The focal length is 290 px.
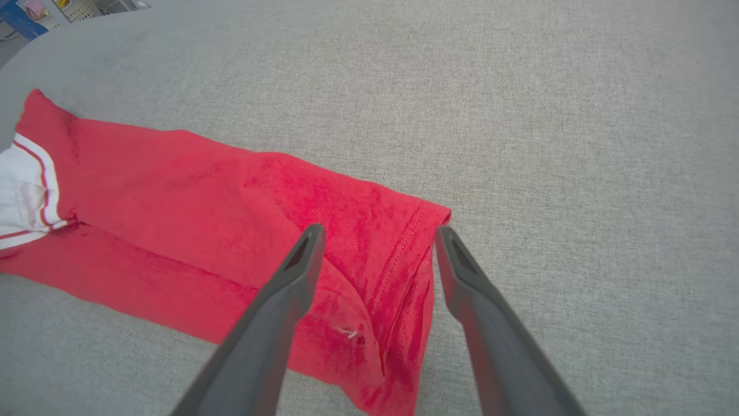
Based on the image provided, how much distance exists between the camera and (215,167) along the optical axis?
0.21 meters

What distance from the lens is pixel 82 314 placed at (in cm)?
21.4

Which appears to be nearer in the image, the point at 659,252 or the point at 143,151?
the point at 659,252

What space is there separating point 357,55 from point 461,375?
0.850 ft

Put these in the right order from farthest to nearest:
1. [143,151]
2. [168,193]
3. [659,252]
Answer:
[143,151] > [168,193] > [659,252]

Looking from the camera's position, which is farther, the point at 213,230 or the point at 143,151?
the point at 143,151

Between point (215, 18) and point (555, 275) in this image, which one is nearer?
point (555, 275)

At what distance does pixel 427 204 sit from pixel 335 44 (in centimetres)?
19.3

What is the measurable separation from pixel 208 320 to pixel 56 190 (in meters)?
0.18

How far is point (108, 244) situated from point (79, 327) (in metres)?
0.07

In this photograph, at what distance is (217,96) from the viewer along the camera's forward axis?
264 millimetres

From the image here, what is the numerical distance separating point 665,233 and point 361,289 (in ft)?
0.61

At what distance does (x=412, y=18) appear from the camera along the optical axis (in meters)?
0.27

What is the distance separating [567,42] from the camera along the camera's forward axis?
8.97 inches

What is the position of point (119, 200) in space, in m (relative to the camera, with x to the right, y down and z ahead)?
(-0.193, -0.005, 0.215)

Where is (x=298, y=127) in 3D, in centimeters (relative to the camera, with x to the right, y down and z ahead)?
(-5.7, -6.4, 23.2)

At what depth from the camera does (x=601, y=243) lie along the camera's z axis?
16.4cm

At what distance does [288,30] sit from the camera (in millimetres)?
291

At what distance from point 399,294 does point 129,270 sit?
204mm

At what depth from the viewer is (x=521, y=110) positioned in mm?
206

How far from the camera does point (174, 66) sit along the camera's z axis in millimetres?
298

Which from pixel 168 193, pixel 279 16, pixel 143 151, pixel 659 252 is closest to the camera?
pixel 659 252

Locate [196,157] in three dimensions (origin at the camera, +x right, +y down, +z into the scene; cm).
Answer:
(-13.2, -3.8, 21.6)
